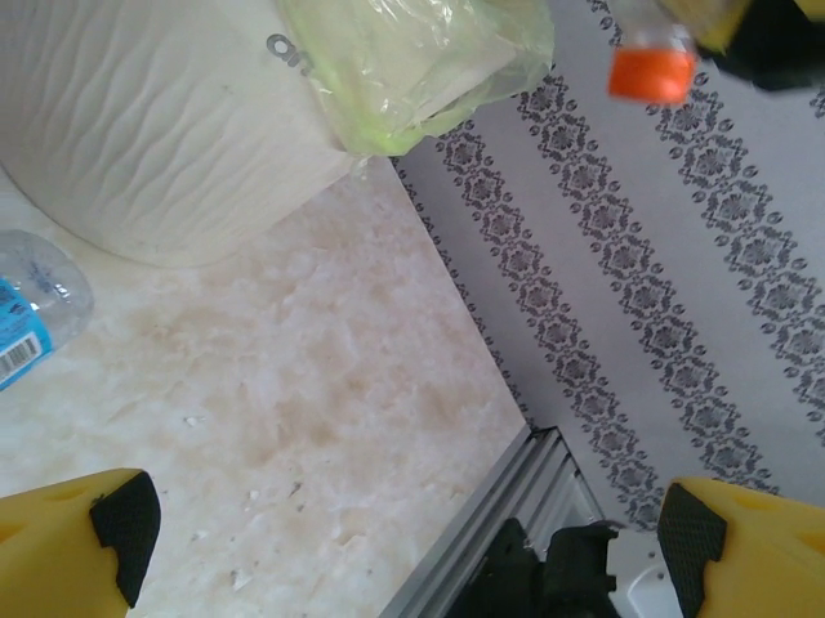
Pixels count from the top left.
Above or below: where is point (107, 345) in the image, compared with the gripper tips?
above
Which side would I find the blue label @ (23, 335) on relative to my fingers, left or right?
left
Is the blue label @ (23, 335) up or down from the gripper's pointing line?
down
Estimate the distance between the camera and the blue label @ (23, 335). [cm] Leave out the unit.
25.1
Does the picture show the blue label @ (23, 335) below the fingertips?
no
